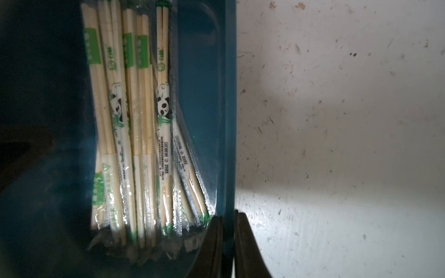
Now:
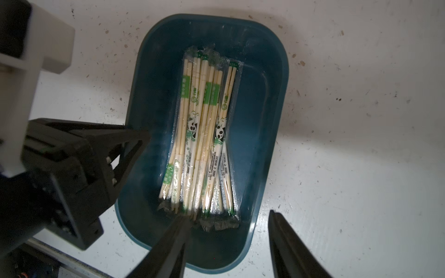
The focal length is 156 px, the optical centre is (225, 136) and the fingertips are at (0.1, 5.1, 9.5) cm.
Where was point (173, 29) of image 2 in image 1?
out of view
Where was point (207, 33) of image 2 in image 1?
out of view
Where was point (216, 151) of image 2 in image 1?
[163, 135]
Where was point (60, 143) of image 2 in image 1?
out of view
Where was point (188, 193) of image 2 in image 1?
[133, 209]
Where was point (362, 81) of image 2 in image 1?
[383, 28]
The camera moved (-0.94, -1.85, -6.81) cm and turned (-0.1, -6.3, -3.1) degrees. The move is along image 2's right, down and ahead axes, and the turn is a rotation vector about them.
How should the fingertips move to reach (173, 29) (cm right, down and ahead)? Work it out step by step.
Same point in image 1: out of view, so can't triangulate
Estimated depth ≈ 17.5 cm
Right of the camera ≈ -5.9 cm
Down from the camera ≈ -11.3 cm
Offset = (right, down, depth) - fingertips = (-5.9, -11.3, 17.5) - (0.1, 5.1, 9.5) = (-6.0, -16.4, 8.0) cm
Between the fingers? no
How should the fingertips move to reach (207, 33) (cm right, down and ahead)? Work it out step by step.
Same point in image 1: out of view, so can't triangulate
Estimated depth ≈ 17.5 cm
Right of the camera ≈ -2.0 cm
Down from the camera ≈ -10.8 cm
Offset = (right, down, depth) - fingertips = (-2.0, -10.8, 17.5) - (0.1, 5.1, 9.5) = (-2.1, -15.9, 8.0) cm
Between the fingers? no
